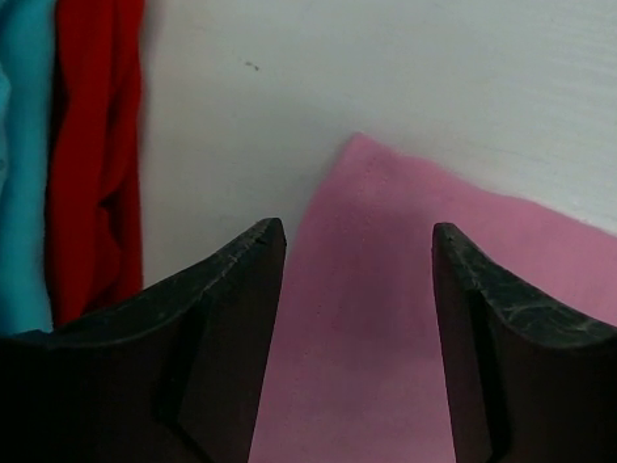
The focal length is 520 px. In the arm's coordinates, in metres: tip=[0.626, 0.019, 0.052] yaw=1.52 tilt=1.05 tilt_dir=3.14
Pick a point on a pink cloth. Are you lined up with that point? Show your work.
Pink cloth: pixel (353, 413)
Going straight down, the gripper lands at: (366, 237)
Offset right in the picture ~ -0.004 m
Offset up in the picture ~ -0.058 m
Picture right, in the arm's axes = (cos(yaw), sin(yaw)) = (cos(1.52), sin(1.52)) = (0.051, 0.999)
Picture up, in the arm's axes = (-sin(yaw), cos(yaw)) = (-0.999, 0.051)
Move = offset right * picture right + offset up * picture up = -0.004 * (0.051, 0.999) + (-0.058) * (-0.999, 0.051) = (0.058, -0.007) m
Goal = tip + move = (0.626, 0.019) + (0.058, -0.007) = (0.684, 0.012) m
Length of the move = sqrt(0.058**2 + (-0.007)**2) = 0.058 m
Lined up (within 0.02 m)? 0.058 >= 0.02, so no
